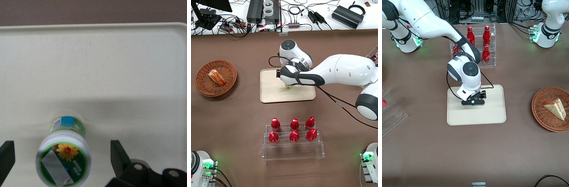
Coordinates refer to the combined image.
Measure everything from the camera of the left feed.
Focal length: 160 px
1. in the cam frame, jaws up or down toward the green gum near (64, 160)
down
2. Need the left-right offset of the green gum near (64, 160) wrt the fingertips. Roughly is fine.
1 millimeter to the right
